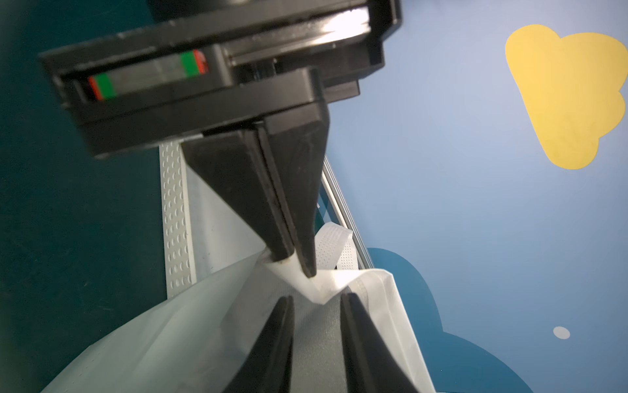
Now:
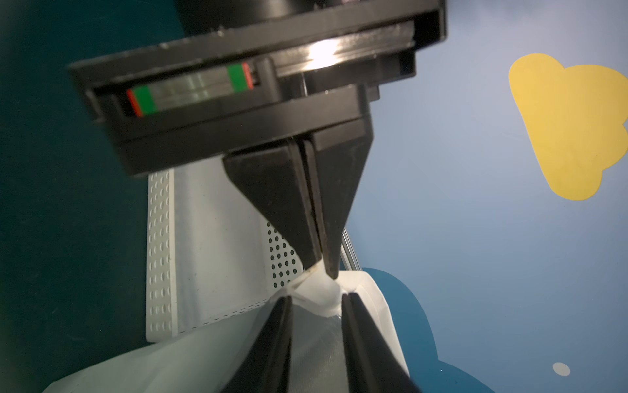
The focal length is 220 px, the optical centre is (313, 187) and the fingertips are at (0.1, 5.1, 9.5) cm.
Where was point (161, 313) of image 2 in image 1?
[180, 270]
